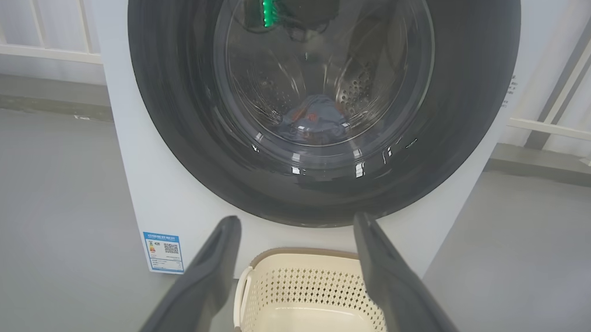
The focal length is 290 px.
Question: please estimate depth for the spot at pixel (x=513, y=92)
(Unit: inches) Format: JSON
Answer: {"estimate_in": 16.0}

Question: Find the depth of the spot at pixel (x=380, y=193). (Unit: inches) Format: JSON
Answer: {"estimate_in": 17.7}

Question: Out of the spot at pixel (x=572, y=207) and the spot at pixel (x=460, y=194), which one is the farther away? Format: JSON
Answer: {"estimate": "spot at pixel (x=572, y=207)"}

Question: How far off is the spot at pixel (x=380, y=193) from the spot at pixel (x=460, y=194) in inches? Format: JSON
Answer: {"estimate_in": 6.5}

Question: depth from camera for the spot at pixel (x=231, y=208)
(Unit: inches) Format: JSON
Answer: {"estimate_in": 20.2}

